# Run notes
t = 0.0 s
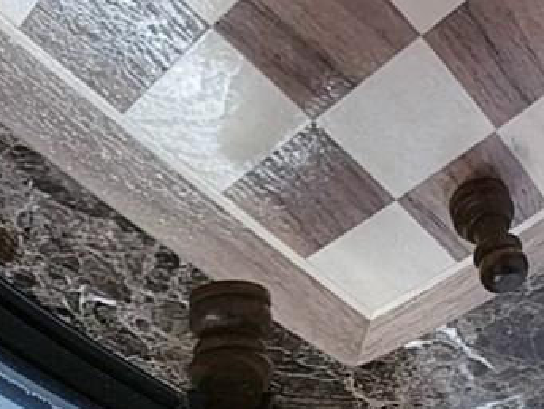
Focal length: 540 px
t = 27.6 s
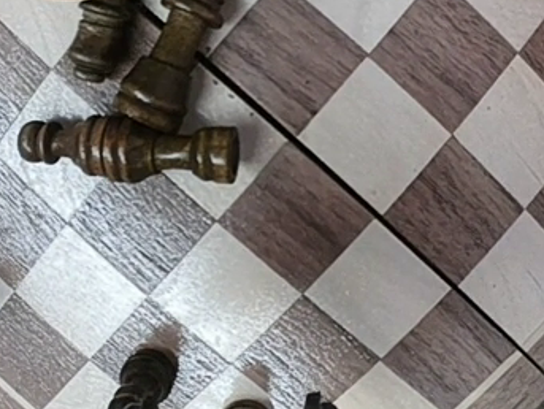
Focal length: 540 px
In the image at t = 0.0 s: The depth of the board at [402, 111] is 11.5 cm.
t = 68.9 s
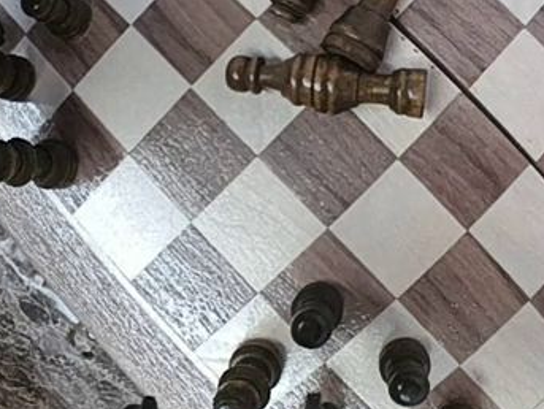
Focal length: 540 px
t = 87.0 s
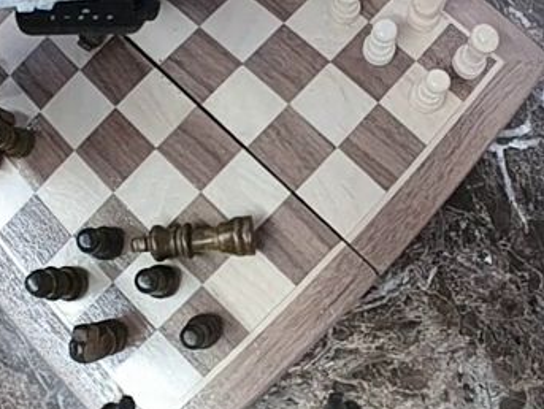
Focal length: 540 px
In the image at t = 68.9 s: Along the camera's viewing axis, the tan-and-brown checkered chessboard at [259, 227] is 16.7 cm out.
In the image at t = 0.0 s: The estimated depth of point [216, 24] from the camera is 10.4 cm.
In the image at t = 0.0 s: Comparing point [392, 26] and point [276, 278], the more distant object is point [276, 278].
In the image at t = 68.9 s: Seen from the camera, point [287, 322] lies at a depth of 16.8 cm.
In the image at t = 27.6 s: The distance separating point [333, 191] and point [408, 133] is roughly 2.5 cm.
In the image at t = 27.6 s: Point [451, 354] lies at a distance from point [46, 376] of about 12.2 cm.
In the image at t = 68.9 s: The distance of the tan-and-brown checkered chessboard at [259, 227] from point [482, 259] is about 6.9 cm.
